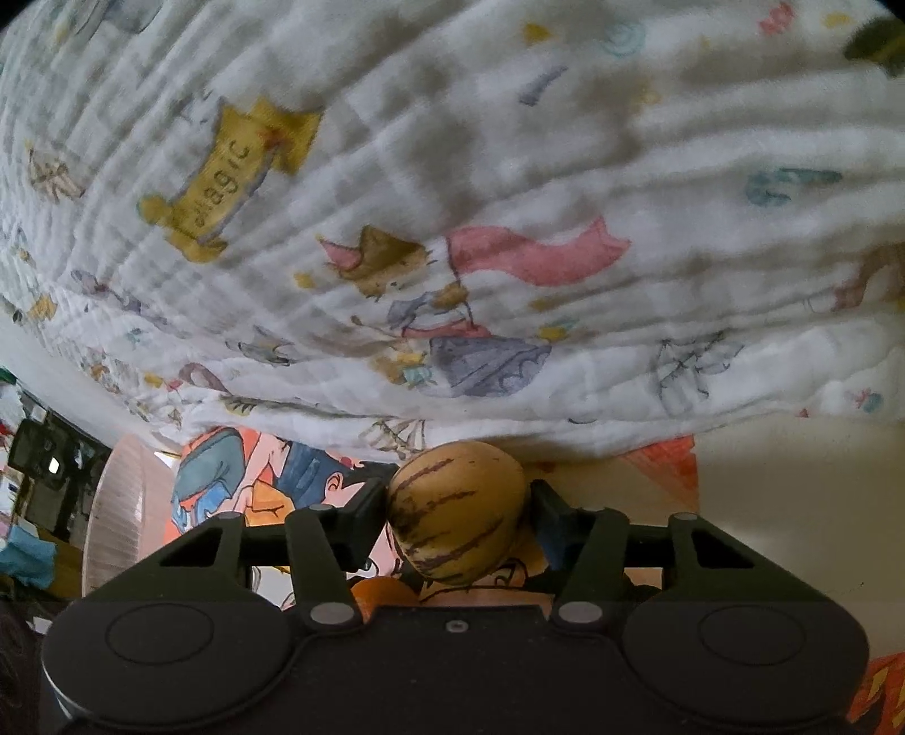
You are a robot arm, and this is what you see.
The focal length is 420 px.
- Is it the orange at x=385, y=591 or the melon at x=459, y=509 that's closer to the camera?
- The melon.
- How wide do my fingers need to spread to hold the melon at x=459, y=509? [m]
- 0.046 m.
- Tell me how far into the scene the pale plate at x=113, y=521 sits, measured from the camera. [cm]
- 81.6 cm.
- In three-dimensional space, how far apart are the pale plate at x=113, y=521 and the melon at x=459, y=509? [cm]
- 120.3 cm.
